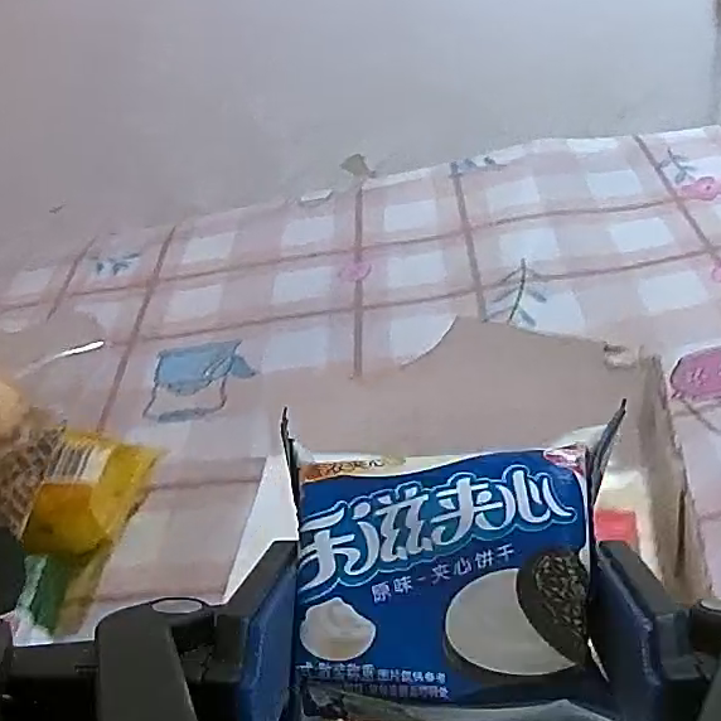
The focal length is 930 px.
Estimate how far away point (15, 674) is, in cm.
8.2
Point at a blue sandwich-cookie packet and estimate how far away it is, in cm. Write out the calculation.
Pixel: (441, 570)
Endpoints: (297, 577), (593, 564)
Apparent span = sqrt((593 - 297)**2 + (577 - 564)**2) = 296 px
Physical span ~ 4.0 cm
Distance from the camera = focal length * physical span / apparent span = 930 * 4.0 / 296 = 12.6 cm
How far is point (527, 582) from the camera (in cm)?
12.1
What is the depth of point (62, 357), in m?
0.476
